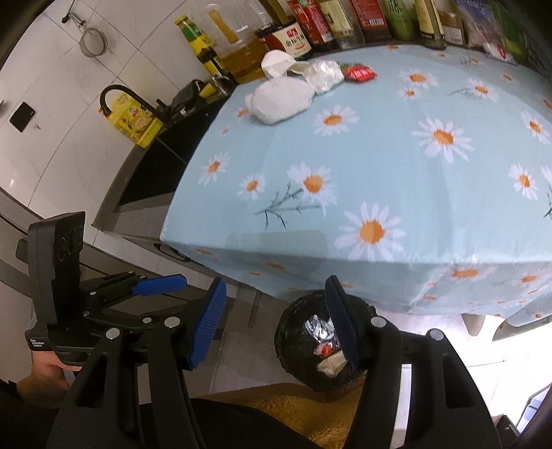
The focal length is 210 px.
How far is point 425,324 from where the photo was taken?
695 millimetres

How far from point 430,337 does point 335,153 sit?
0.188m

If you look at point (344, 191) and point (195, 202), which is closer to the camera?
point (344, 191)

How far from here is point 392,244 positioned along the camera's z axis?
14.1 centimetres

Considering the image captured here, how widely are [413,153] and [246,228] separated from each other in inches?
7.29

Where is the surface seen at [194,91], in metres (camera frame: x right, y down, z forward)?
(-0.253, -0.438, 0.535)

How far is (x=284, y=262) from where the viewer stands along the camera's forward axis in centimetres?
21.6

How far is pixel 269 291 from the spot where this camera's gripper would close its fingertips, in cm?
42.1

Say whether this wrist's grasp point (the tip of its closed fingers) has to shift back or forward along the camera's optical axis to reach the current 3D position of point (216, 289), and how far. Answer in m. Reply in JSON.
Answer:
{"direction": "back", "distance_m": 0.026}

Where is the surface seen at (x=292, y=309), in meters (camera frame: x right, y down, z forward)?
(0.046, 0.193, 0.485)

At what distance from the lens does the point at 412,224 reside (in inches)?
5.43

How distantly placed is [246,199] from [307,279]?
5.89 inches

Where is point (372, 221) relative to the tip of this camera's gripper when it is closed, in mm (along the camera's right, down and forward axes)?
(78, -43, 27)

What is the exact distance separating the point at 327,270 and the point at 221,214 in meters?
0.137

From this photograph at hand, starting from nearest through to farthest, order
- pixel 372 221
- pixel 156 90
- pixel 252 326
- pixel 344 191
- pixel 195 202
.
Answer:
pixel 372 221 < pixel 344 191 < pixel 195 202 < pixel 156 90 < pixel 252 326

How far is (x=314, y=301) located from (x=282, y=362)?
0.569 ft

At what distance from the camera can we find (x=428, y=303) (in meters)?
0.268

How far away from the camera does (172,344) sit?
0.205ft

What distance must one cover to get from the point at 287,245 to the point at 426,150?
0.164m

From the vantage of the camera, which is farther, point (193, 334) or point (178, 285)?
point (178, 285)

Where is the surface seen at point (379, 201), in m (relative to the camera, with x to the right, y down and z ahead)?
(0.088, -0.023, 0.159)

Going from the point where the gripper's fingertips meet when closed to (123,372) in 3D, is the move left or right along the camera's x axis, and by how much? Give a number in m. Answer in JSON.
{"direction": "left", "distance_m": 0.053}

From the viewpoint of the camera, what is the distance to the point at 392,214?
149 mm

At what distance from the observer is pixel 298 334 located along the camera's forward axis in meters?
0.512

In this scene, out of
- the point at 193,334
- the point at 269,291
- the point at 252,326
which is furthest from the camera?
the point at 252,326

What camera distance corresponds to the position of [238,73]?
1.362 feet

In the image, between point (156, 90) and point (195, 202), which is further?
point (156, 90)
